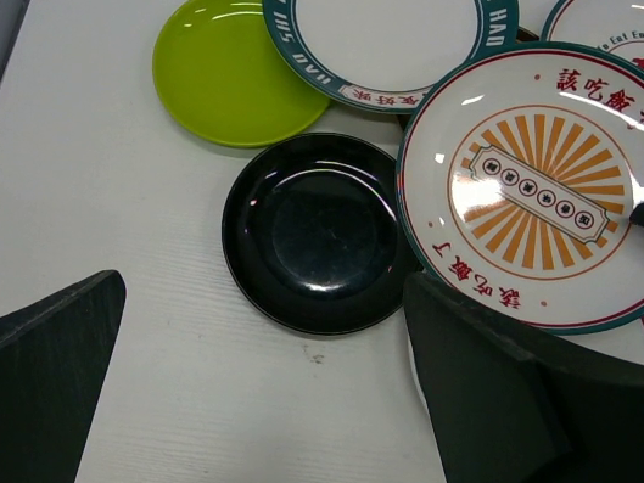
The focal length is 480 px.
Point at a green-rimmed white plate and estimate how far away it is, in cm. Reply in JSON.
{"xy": [390, 0], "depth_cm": 38.5}
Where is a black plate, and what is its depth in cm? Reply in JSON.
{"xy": [313, 231], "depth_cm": 35.2}
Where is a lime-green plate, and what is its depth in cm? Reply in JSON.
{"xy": [231, 61], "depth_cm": 39.2}
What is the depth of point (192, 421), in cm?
32.5
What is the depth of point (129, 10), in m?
0.412
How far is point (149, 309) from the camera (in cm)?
34.5
